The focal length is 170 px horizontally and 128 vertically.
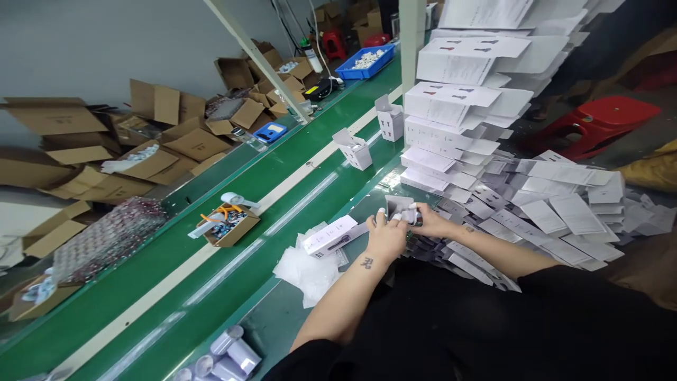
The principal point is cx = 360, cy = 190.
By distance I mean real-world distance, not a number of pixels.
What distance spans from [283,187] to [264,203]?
5.44 inches

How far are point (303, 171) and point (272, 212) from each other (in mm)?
306

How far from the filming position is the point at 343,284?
0.29 meters

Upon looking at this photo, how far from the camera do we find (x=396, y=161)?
30.34 inches

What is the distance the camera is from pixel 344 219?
59.5cm

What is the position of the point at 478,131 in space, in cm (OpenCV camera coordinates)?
(30.7, -20.3, 43.4)

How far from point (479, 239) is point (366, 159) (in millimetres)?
526

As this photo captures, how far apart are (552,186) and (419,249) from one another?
0.78 metres

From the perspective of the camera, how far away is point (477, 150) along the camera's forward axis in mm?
445

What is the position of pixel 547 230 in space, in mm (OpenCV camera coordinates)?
(736, 212, 653)

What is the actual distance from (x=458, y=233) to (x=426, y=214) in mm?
86

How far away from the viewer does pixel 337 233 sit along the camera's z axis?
0.55 metres

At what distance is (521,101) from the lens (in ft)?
1.11

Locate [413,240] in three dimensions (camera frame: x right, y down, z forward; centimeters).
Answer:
(33.0, 41.9, 103.5)

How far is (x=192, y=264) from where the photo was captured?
70.7 cm

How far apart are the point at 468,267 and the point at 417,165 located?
0.70 meters

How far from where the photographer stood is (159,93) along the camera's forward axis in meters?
1.94

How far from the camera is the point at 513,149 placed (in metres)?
1.66
